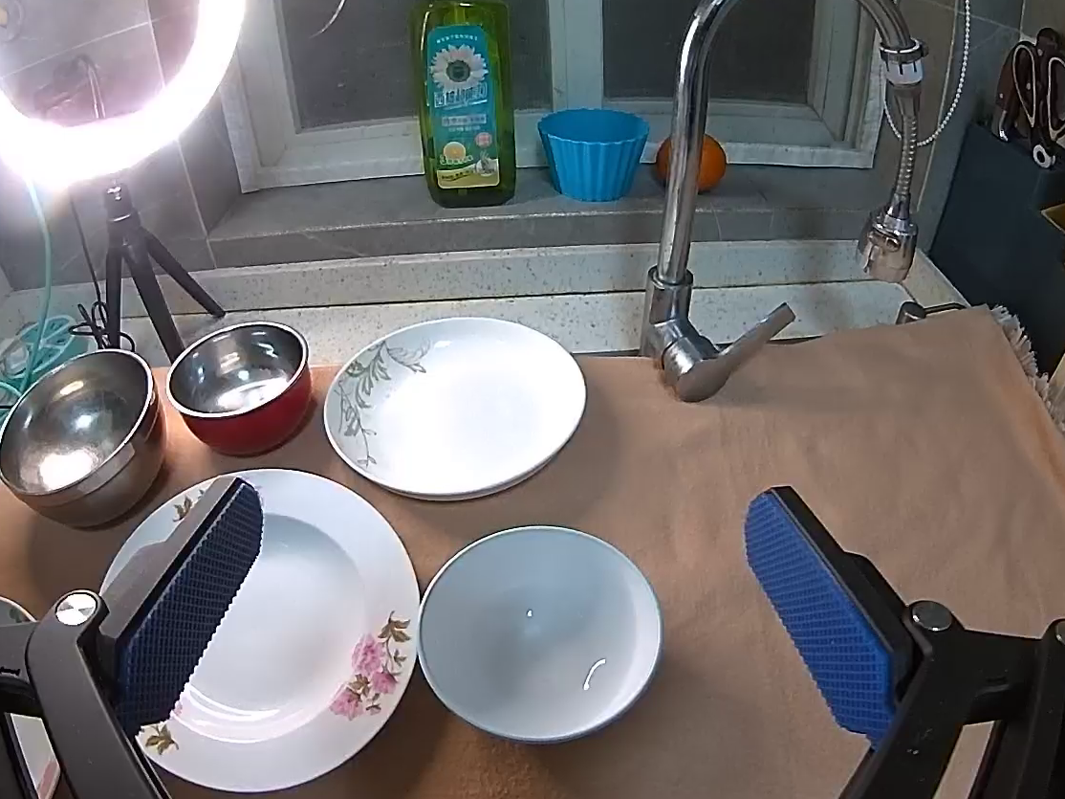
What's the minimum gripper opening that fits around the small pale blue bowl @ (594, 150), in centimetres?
~9.3 cm.
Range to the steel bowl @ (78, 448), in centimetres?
~36.3 cm.
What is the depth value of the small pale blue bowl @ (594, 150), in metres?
~0.530 m.
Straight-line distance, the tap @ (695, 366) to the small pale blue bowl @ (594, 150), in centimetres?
~23.7 cm.
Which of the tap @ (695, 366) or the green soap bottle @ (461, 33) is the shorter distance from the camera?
The tap.
